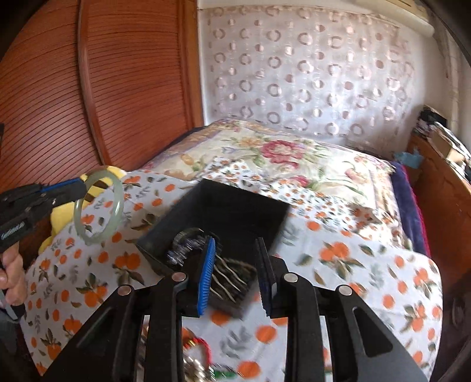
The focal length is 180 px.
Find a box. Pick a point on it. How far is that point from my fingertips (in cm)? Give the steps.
Where the fingertips would meet: at (236, 248), depth ≈ 12.9 cm
Box: at (238, 215), depth ≈ 23.9 cm
Ahead = object depth - fingertip depth = 23.9 - 12.9 = 11.0 cm
Right of the fingertips ≈ 0.3 cm
Down from the fingertips ≈ -1.4 cm
Distance = sqrt(ahead^2 + right^2 + down^2) = sqrt(11.0^2 + 0.3^2 + (-1.4)^2) = 11.1 cm
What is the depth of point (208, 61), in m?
1.686
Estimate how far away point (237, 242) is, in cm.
22.4
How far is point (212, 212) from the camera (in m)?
0.258
